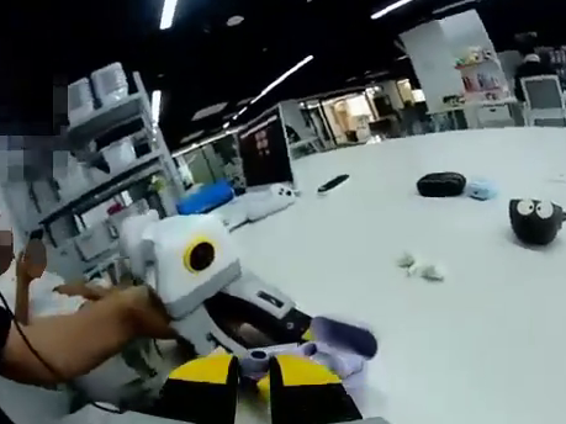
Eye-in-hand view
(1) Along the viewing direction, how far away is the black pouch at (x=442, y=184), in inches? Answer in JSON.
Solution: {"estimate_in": 14.1}
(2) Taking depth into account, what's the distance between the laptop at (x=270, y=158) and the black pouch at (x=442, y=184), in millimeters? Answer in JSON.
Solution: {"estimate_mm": 523}
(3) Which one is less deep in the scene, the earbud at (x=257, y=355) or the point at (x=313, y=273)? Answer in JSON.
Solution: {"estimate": "earbud at (x=257, y=355)"}
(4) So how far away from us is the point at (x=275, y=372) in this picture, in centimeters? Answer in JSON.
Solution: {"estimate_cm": 9.2}
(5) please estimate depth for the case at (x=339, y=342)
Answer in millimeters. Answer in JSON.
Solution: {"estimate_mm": 142}
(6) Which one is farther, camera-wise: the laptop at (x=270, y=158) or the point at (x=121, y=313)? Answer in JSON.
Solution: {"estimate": "laptop at (x=270, y=158)"}
